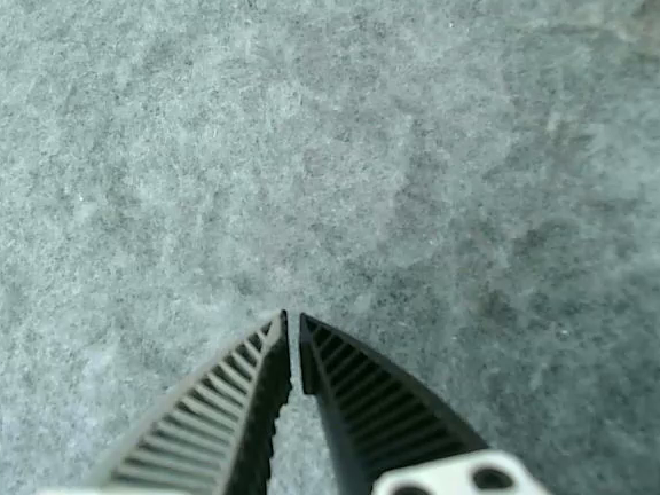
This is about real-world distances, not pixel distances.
Question: how far apart point [478, 238] and point [495, 194]
Reply in plain English.
Answer: Measured point to point, point [478, 238] and point [495, 194] are 0.5 inches apart.

Question: Report the depth value at point [636, 241]. Reply in plain English.
Answer: Point [636, 241] sits 5.5 inches from the camera.

Question: Could you figure out which of point [626, 305] and point [249, 67] is farther away? Reply in plain English.
Answer: In this photo, of point [626, 305] and point [249, 67], the more distant one is point [249, 67].

Question: Let me know the depth of point [495, 194]. Reply in plain English.
Answer: Point [495, 194] has a depth from the camera of 5.8 inches.

Question: How far off is point [267, 162] from point [444, 37]? Reply in plain English.
Answer: The vector from point [444, 37] to point [267, 162] has a length of 2.6 inches.

Question: Please tell me the depth of point [444, 37] as seen from the camera. Reply in plain English.
Answer: From the lens, point [444, 37] is about 6.1 inches away.

Question: how far away is point [478, 238] from the camera in this shot
Reply in plain English.
Answer: The scene depth at point [478, 238] is 5.8 inches.

